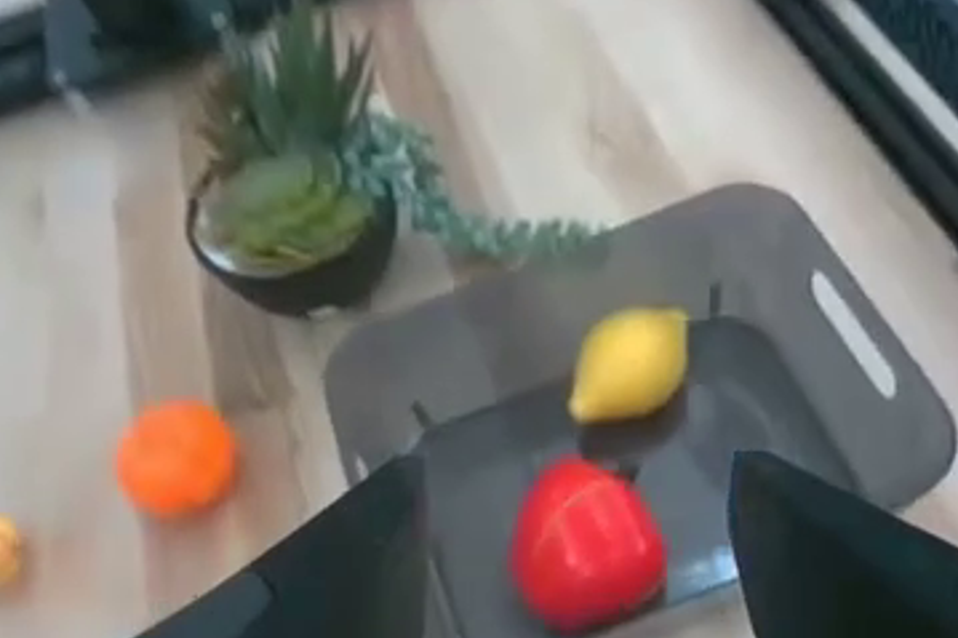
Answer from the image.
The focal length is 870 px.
**With sorted(objs, key=lambda o: o.x), would the lemon appear before or after a detection at the image's centre column?**
after

**If y grows downward from the top of the photo, does the lemon have a bigger y than the red fruit at x=588, y=556?**
no

**Suppose a robot drags the lemon a little to the right. Relative to the image, is that toward the centre or away from the centre?**
away from the centre

**Suppose the image is rotated 180 degrees. Which of the red fruit at x=588, y=556 or the lemon would end up nearer the top edge?**
the red fruit

